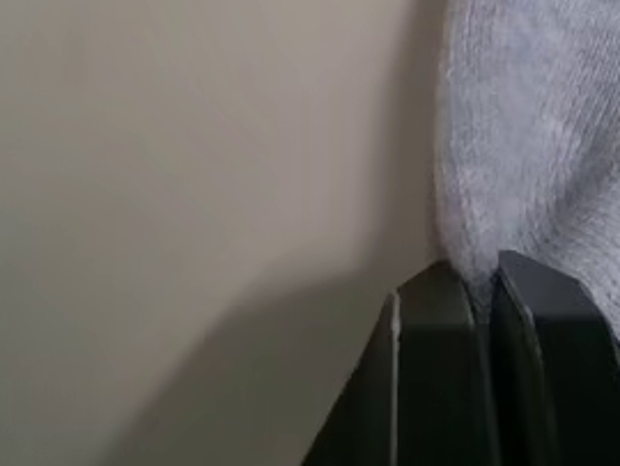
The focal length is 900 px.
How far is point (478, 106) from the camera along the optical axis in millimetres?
100

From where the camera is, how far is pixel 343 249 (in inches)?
4.33

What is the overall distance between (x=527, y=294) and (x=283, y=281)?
35mm

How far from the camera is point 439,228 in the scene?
9.9cm

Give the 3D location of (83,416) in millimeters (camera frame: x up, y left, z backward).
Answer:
(-19, 23, -97)

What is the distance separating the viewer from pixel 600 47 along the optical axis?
0.11m

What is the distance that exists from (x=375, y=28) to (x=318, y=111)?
0.050 feet

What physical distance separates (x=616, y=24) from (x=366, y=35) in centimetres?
3.3

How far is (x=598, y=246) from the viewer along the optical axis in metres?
0.10

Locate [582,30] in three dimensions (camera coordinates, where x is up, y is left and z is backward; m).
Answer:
(0.025, -0.034, -0.109)

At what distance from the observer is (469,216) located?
0.10 meters

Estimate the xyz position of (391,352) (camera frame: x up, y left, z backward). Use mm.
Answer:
(-10, -7, -74)

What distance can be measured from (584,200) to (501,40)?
2.1 cm

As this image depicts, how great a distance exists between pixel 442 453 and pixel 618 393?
0.049ft

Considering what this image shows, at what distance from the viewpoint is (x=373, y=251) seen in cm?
11.1

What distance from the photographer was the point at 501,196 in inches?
3.82

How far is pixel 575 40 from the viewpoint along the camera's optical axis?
10.9 cm
